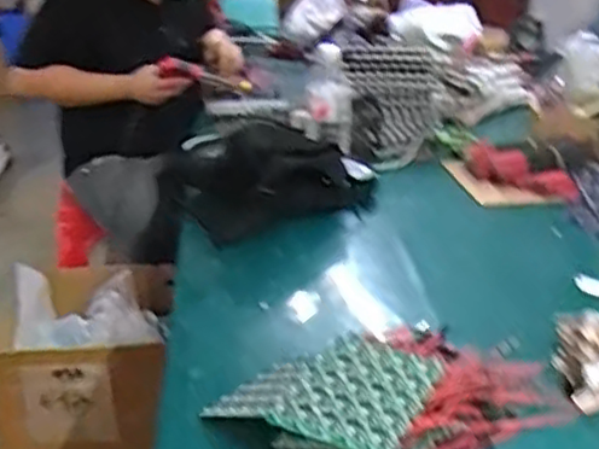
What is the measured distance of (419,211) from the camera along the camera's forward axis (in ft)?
4.290

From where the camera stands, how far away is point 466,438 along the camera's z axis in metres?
0.684

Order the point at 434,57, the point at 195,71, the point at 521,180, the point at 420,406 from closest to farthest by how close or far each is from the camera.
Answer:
1. the point at 420,406
2. the point at 521,180
3. the point at 434,57
4. the point at 195,71

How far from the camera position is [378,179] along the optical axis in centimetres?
140.6

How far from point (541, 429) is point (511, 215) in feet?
2.002

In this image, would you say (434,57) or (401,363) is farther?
(434,57)

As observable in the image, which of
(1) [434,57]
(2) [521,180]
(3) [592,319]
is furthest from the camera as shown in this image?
(1) [434,57]

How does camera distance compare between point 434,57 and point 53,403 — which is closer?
point 53,403

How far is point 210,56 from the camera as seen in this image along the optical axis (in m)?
2.041

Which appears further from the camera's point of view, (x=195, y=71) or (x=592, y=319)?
(x=195, y=71)

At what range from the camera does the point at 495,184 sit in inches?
55.29

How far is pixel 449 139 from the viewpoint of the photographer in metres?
1.708

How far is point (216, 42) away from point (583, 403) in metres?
1.583

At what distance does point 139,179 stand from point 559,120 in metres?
0.988

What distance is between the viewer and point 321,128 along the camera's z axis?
1409 mm

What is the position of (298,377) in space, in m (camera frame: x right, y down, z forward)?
(0.000, 0.132, 0.696)

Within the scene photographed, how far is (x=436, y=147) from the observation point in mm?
1619

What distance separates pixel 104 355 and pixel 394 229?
0.560 metres

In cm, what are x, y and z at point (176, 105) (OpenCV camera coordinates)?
(-32.4, -31.5, 217.4)

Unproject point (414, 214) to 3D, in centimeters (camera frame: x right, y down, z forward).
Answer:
(18.6, -1.7, 130.3)

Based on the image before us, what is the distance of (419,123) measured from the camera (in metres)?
1.621

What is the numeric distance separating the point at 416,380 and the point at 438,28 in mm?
2141

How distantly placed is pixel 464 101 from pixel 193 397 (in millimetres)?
1307
